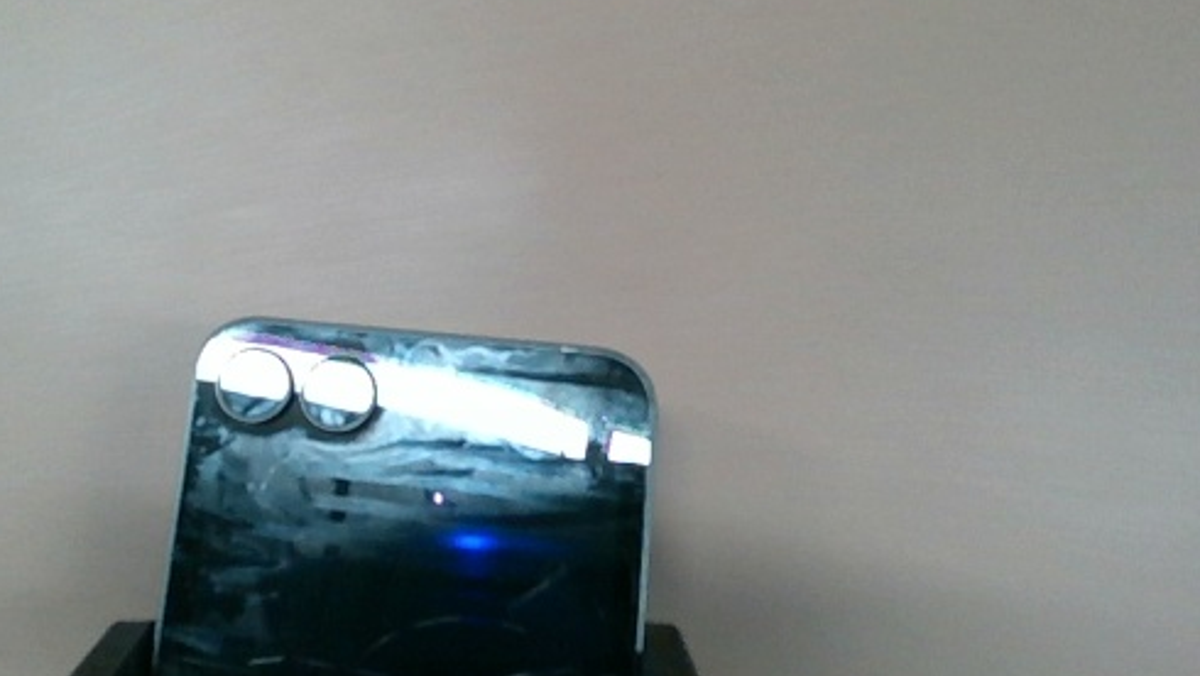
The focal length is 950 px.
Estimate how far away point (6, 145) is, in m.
0.178
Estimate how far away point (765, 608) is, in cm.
18.1
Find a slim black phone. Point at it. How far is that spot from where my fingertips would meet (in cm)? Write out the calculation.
Where the fingertips would meet: at (401, 662), depth ≈ 16.4 cm
Slim black phone: at (400, 625), depth ≈ 14.4 cm
Ahead = object depth - fingertip depth = 14.4 - 16.4 = -2.0 cm
Right of the fingertips ≈ 0.1 cm
Down from the fingertips ≈ -1.3 cm
Straight-line distance = √(ahead² + right² + down²) = √((-2.0)² + 0.1² + (-1.3)²) = 2.4 cm
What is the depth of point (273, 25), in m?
0.184
